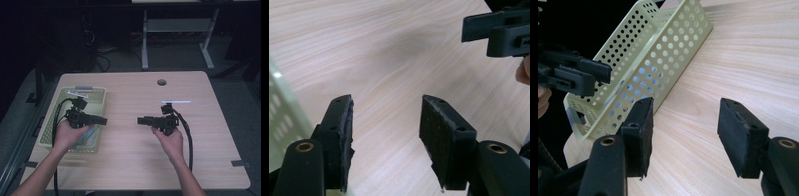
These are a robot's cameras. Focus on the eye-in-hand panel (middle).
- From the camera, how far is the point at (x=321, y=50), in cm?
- About 22.8 cm
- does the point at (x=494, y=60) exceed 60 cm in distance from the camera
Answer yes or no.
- No
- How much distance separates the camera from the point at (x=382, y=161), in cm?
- About 22.8 cm
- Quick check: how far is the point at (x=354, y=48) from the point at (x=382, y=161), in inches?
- About 5.4 in
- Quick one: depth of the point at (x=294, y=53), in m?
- About 0.209 m
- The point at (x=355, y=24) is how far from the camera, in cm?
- About 27.0 cm
